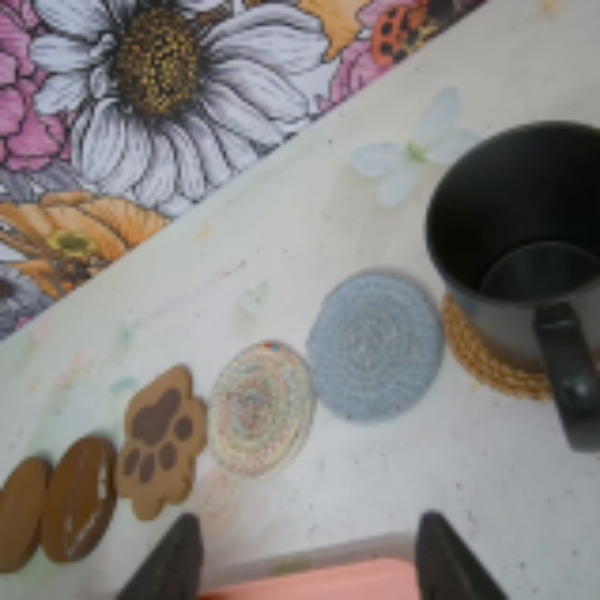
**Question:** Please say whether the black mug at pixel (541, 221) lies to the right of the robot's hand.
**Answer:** Yep.

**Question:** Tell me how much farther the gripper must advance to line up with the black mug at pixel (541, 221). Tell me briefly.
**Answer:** 6.1 inches or so.

